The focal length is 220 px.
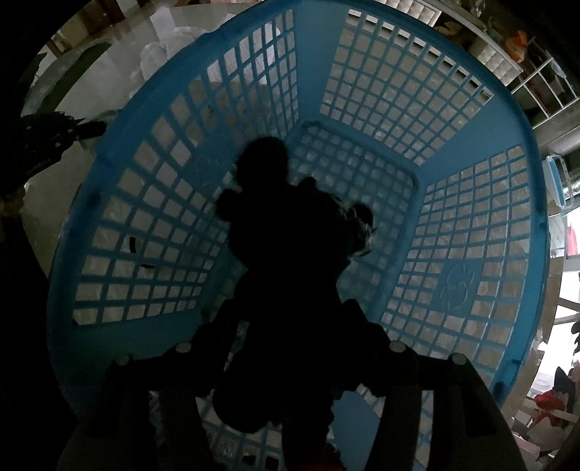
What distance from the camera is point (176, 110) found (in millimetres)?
142

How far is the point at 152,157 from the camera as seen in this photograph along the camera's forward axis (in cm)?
13.6

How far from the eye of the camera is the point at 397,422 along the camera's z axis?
4.2 centimetres

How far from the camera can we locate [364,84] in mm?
158

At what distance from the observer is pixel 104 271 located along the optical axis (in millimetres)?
123

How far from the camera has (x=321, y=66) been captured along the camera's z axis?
15.5 centimetres
